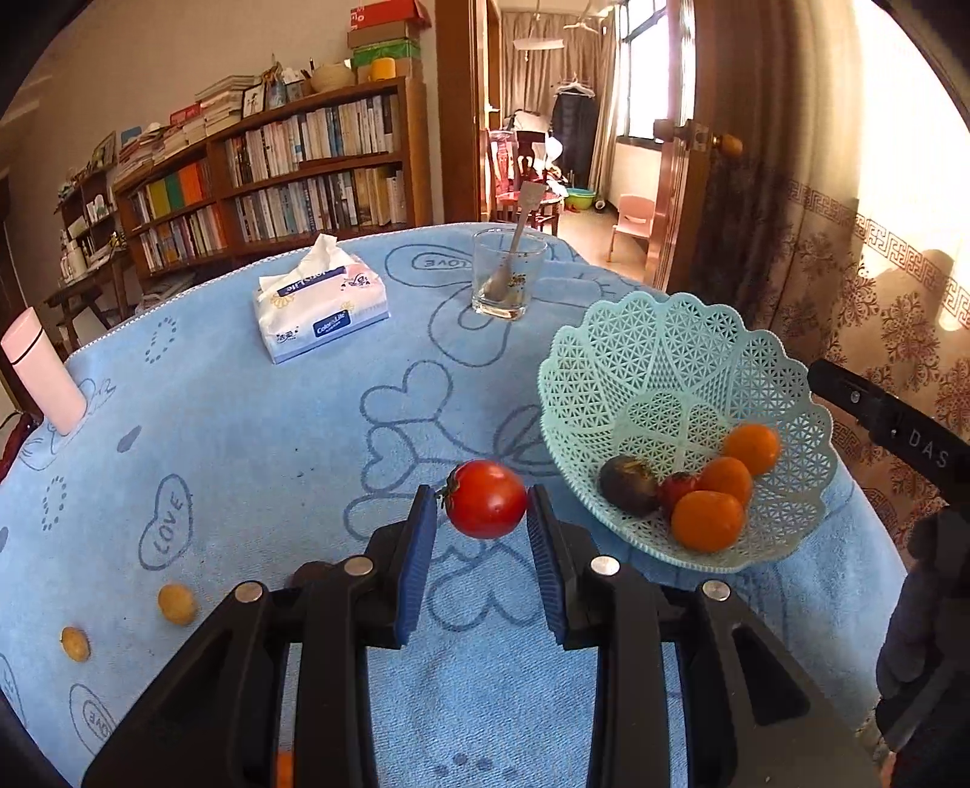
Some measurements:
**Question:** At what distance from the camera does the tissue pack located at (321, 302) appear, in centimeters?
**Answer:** 31.1 cm

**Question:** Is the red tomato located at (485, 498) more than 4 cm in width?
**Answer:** no

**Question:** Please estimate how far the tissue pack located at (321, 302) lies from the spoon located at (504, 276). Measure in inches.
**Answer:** 6.7 in

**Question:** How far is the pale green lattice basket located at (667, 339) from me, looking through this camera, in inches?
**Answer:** 10.7 in

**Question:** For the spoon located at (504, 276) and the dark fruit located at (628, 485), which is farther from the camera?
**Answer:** the spoon

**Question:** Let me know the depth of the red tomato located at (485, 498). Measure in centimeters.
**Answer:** 11.0 cm

